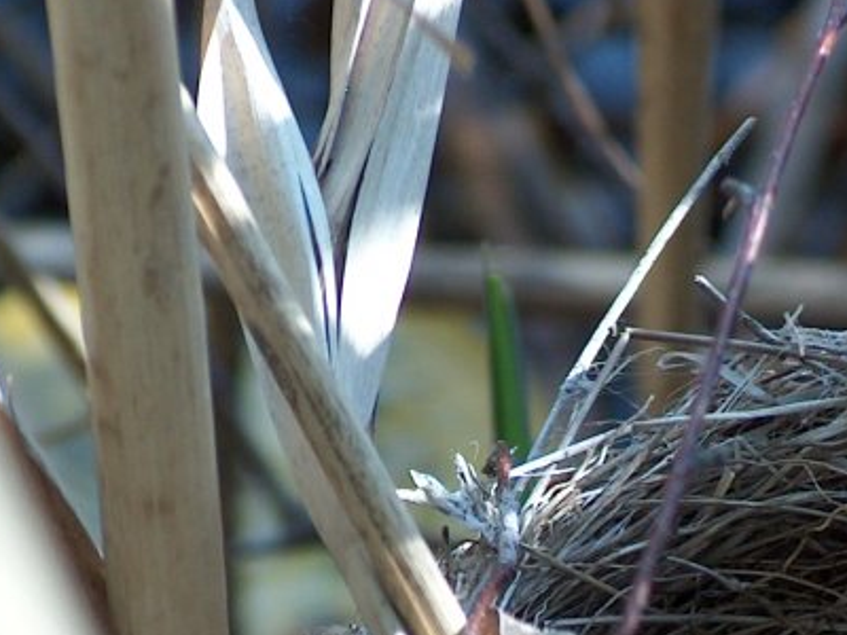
farther from camera (the green leaf at (507, 367) vs the point at (356, 200)) = green leaf at (507, 367)
closer one (the point at (113, 335), the point at (670, 11)) = point at (113, 335)
range to the point at (822, 589) (meters) = 0.43
Euclidean the green leaf at (507, 367)–the point at (670, 11) (meters) = 0.07
est. distance the point at (356, 200) to the point at (113, 335) (meters) = 0.04
